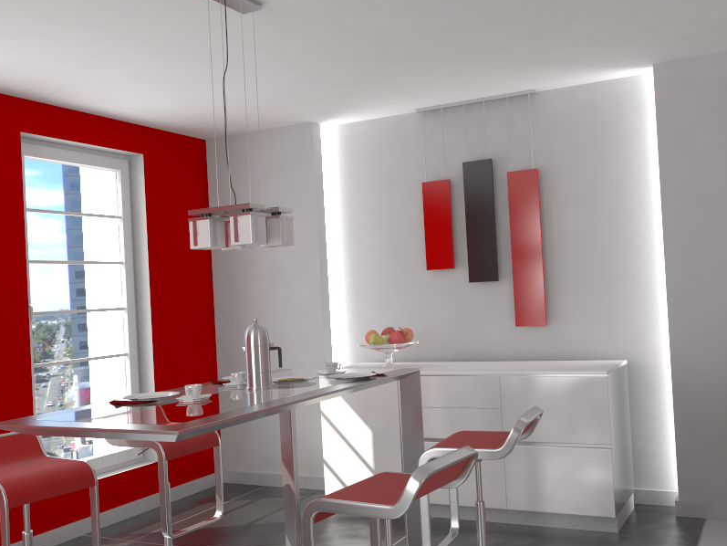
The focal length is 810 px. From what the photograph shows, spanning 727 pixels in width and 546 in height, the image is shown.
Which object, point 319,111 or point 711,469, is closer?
point 711,469

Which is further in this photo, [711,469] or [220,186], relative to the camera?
[220,186]

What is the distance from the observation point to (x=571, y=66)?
4640 millimetres

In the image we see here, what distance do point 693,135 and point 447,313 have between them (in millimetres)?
1906

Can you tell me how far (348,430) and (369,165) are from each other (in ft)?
6.20

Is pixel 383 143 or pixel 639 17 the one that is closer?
pixel 639 17

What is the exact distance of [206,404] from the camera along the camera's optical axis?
113 inches

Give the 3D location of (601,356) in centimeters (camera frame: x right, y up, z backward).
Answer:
(148, -52, -501)

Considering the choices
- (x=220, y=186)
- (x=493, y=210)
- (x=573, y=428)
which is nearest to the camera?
(x=573, y=428)

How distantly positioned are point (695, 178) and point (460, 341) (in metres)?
1.81

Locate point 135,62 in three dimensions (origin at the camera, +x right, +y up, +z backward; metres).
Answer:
(-1.16, 1.07, -4.14)

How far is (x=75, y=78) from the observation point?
4375 millimetres

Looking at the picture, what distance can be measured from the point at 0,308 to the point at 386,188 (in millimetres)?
2611

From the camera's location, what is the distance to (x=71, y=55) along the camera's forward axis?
397cm

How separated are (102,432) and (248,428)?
3638 mm

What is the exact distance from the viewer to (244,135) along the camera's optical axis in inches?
237

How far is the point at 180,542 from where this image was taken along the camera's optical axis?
4.61 m

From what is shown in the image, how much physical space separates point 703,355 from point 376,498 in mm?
2837

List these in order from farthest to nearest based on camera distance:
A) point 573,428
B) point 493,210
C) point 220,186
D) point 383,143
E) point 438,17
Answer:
1. point 220,186
2. point 383,143
3. point 493,210
4. point 573,428
5. point 438,17

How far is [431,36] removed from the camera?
3974 millimetres

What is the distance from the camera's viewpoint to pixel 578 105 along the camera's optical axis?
5079 mm

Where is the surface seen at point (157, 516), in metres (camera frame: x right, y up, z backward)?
(-1.33, -1.57, -5.22)

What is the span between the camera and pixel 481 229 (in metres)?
5.32
